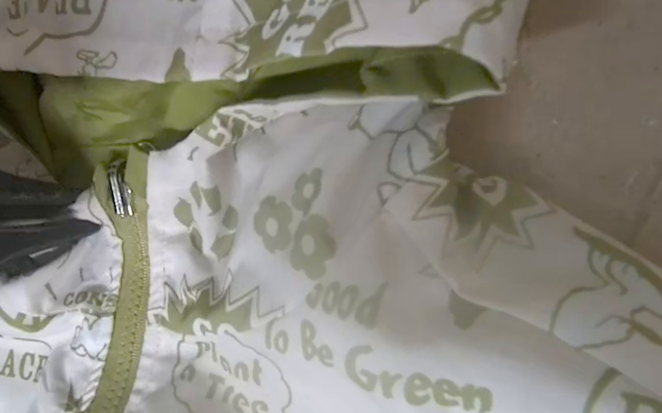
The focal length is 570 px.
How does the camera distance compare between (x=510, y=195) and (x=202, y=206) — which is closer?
(x=510, y=195)

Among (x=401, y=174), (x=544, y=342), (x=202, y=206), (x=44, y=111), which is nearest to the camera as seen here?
(x=544, y=342)

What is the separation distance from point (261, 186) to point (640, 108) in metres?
0.103

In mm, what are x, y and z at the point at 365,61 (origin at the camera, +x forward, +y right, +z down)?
(156, 7, -34)

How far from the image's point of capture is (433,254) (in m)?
0.160

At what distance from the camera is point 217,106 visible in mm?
181

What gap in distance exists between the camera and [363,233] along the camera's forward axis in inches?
6.63

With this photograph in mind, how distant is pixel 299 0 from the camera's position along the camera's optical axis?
6.55 inches

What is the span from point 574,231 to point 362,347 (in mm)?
60

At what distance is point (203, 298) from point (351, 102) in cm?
7.9

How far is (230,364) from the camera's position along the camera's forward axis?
185 millimetres

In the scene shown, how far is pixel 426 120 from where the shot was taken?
16.4cm

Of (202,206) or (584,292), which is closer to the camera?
(584,292)

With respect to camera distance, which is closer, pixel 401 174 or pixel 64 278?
pixel 401 174

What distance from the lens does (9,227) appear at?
18.7 cm

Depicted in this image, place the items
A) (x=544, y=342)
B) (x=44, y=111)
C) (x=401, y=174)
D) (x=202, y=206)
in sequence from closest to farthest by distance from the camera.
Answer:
(x=544, y=342), (x=401, y=174), (x=202, y=206), (x=44, y=111)

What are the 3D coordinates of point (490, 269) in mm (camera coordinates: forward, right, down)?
(158, 40, 16)

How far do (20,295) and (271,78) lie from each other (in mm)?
146

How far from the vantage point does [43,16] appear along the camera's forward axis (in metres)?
0.192

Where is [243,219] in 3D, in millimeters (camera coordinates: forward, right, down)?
(188, -30, 4)

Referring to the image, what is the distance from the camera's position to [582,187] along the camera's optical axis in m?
0.170

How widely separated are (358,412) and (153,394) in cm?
7.6

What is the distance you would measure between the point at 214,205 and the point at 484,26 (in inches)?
3.80
